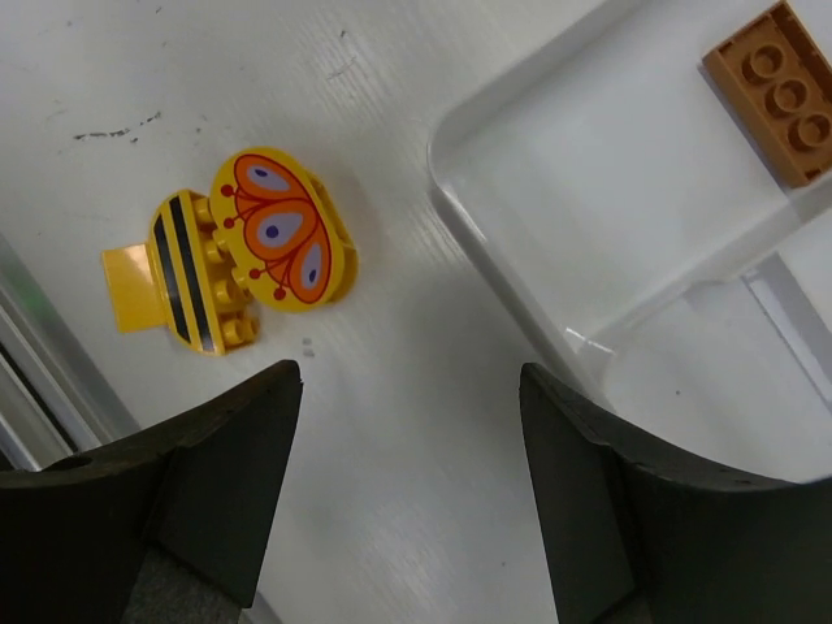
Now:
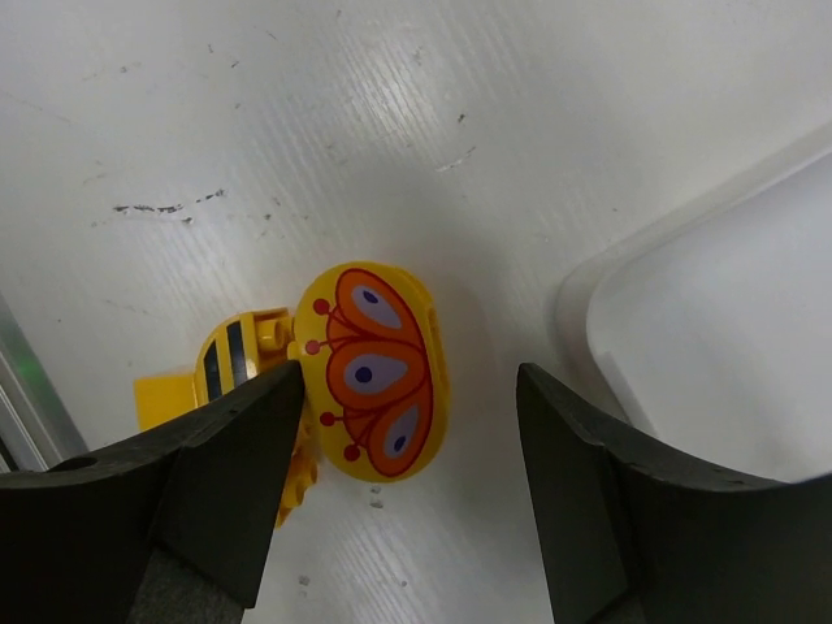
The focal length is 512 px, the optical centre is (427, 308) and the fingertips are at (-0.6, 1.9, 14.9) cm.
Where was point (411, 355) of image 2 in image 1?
[302, 206]
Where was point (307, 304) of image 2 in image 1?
[216, 191]
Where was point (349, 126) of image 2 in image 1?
[255, 50]
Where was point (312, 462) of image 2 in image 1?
[252, 316]
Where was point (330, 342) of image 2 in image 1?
[241, 215]
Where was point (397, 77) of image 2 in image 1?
[289, 5]
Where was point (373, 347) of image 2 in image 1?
[273, 209]
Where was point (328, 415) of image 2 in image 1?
[254, 270]
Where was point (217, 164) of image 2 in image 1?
[154, 92]
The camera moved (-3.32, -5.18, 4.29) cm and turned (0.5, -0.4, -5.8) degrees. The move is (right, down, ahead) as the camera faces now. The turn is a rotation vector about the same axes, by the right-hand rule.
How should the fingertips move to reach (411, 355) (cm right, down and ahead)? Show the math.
Same point in image 1: (302, 206)
Lens distortion: small
Corrected for the turn = (302, 206) rotated by (-0.5, 0.4, 5.8) degrees = (317, 199)
Shift in y = 199 - 355 = -156 px
Pixels from centre = 199 - 308 = -109 px
Depth = (focal length * move down - pixels from centre * move ahead) / shift = (512 * (-5.18) - (-109) * 4.29) / (-156) = (-2652.16 - (-467.61)) / (-156) = -2184.55 / (-156) = 14.0 cm
Right of the camera = (x - centre x) * depth / focal length = (411 - 427) * 14.0 / 512 = -0.4 cm
Down from the camera = (y - centre y) * depth / focal length = (355 - 308) * 14.0 / 512 = 1.3 cm
Offset = (right, down, depth) - fingertips = (-0.4, 1.3, 14.0) - (-0.6, 1.9, 14.9) = (0.2, -0.6, -0.9) cm
Between the fingers? maybe
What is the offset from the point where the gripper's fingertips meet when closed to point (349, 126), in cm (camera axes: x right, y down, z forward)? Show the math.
Same point in image 1: (255, 50)
Lens distortion: small
Corrected for the turn = (255, 50) rotated by (-0.5, 0.4, 5.8) degrees = (286, 40)
Shift in y = 40 - 126 = -86 px
Pixels from centre = 40 - 308 = -268 px
Depth = (focal length * move down - pixels from centre * move ahead) / shift = (512 * (-5.18) - (-268) * 4.29) / (-86) = (-2652.16 - (-1149.72)) / (-86) = -1502.44 / (-86) = 17.5 cm
Right of the camera = (x - centre x) * depth / focal length = (349 - 427) * 17.5 / 512 = -2.7 cm
Down from the camera = (y - centre y) * depth / focal length = (126 - 308) * 17.5 / 512 = -6.2 cm
Offset = (right, down, depth) - fingertips = (-2.7, -6.2, 17.5) - (-0.6, 1.9, 14.9) = (-2.1, -8.1, 2.6) cm
Between the fingers? no
